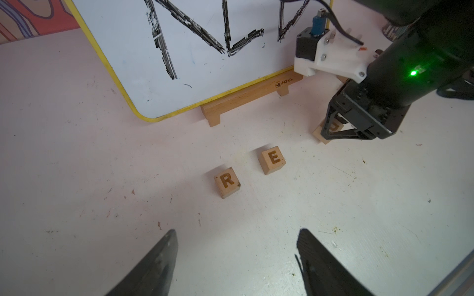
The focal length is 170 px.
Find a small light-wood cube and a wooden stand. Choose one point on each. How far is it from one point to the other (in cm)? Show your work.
Small light-wood cube: pixel (227, 183), depth ≈ 23.4 cm
Wooden stand: pixel (277, 83), depth ≈ 28.2 cm
Gap across the image ≈ 16.9 cm
Depth gap = 28.2 − 23.4 = 4.8 cm
Straight-line distance = √(gap across the image² + depth gap²) = √(16.9² + 4.8²) = 17.6 cm
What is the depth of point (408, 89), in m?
0.160
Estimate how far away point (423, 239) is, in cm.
24.9
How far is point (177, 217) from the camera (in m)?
0.239
